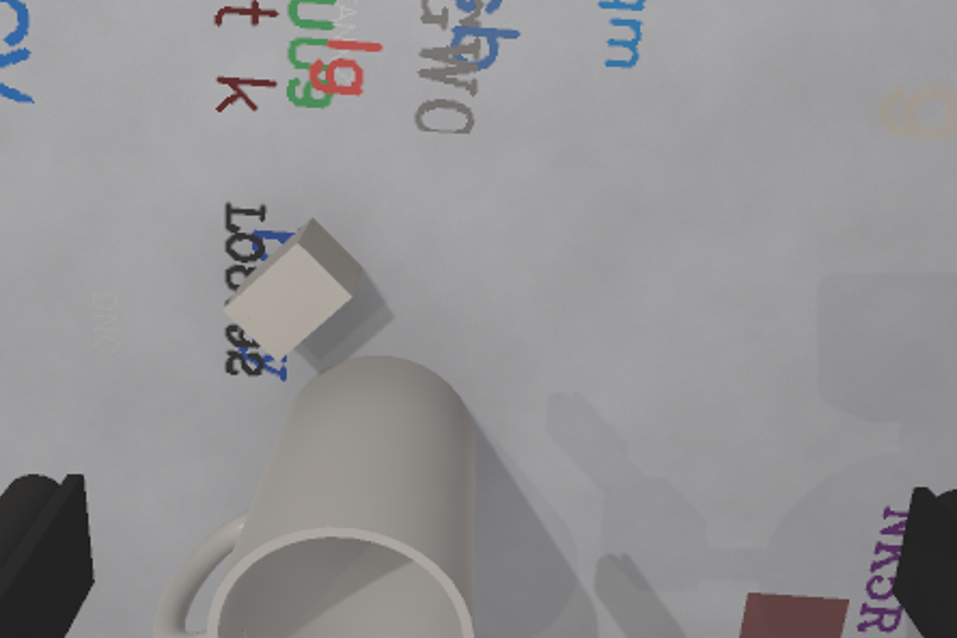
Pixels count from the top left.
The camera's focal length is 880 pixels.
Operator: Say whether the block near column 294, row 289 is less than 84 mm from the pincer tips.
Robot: No.
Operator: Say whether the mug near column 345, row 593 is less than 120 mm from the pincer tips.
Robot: No.
